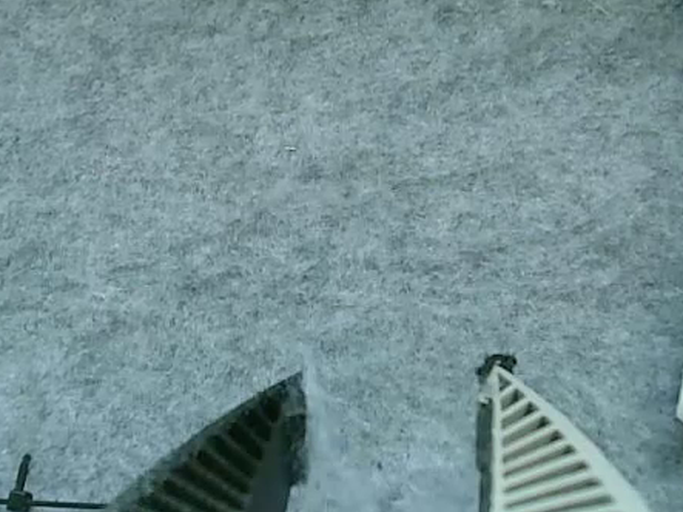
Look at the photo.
[request] Say the depth of the spot at pixel <521, 364>. [centimeters]
[reply] I'd estimate 16.8 cm.
[request] If I drew a straight line from the spot at pixel <398, 309> to the spot at pixel <67, 367>, how long would it be? [centimeters]
[reply] Somewhere around 9.0 cm.
[request] Which of these two is further from the camera: the spot at pixel <555, 59>, the spot at pixel <148, 378>?
[reply] That's the spot at pixel <555, 59>.
[request] please estimate depth for the spot at pixel <612, 196>
[centimeters]
[reply] It's about 18.4 cm away.
[request] How far is the spot at pixel <398, 309> from me, looking through this camera? [centimeters]
[reply] Maybe 17.8 cm.
[request] I'd like the distance from the camera to the spot at pixel <67, 367>. [centimeters]
[reply] Maybe 18.4 cm.
[request] How much distance separates the camera from the spot at pixel <643, 295>? [centimeters]
[reply] It's about 17.2 cm away.
[request] how far apart the spot at pixel <555, 59> and the spot at pixel <612, 196>
[centimeters]
[reply] About 4.8 cm, straight-line.
